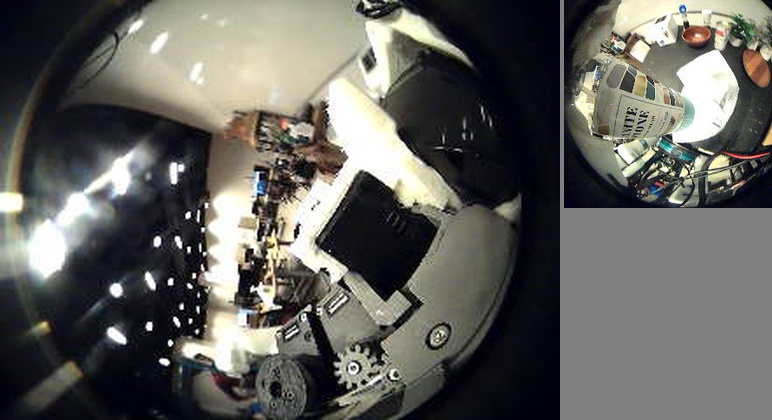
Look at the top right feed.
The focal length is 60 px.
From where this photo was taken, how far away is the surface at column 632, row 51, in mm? The camera is 792 mm from the surface at column 632, row 51.
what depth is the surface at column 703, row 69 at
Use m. Roughly 0.289 m.
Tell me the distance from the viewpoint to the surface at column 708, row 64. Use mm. Depth: 274 mm.
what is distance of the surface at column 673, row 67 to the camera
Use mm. It's roughly 384 mm from the lens.
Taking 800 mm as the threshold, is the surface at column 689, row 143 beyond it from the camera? no
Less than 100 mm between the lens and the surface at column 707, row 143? no
